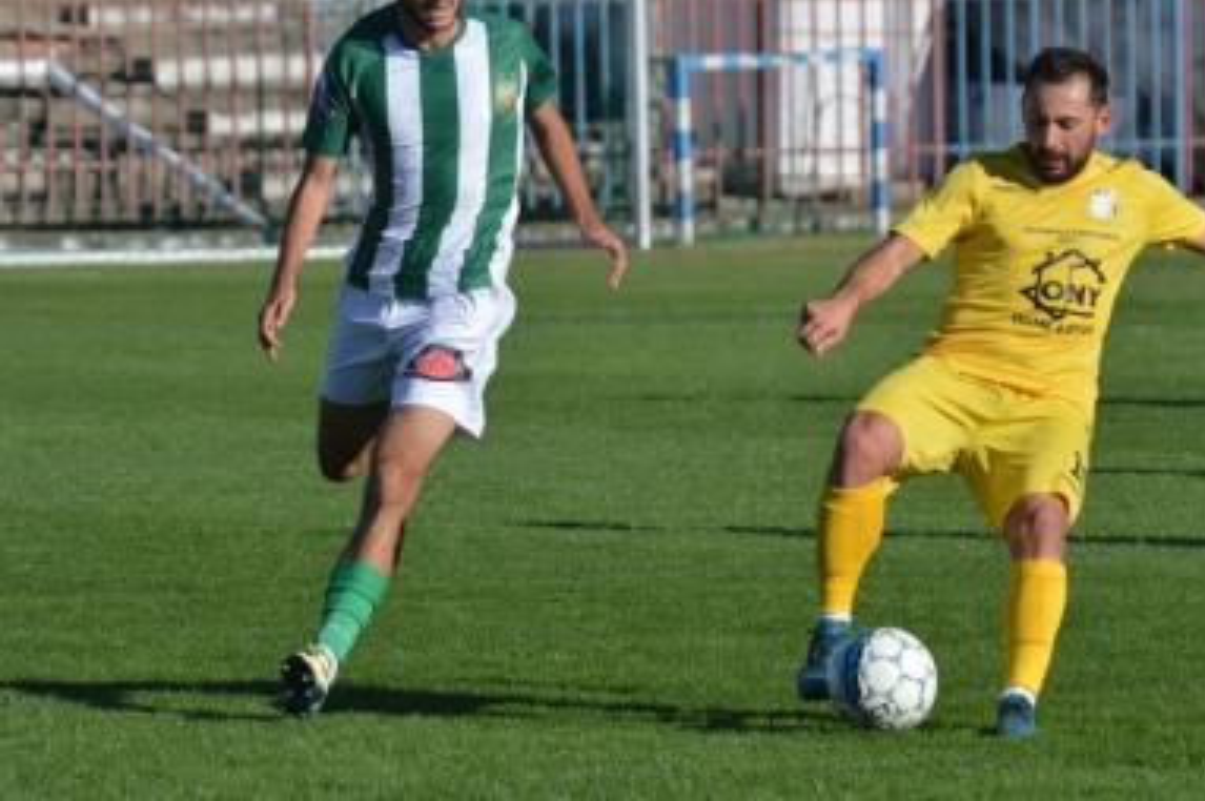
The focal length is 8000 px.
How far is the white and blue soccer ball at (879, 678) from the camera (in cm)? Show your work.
Opposite edges: (834, 680), (938, 680)
Actual size ~ 22.8 cm
Size in the image = 938 - 834 = 104 px
Depth = focal length * actual size / size in the image = 8000 * 22.8 / 104 = 1753.8 cm
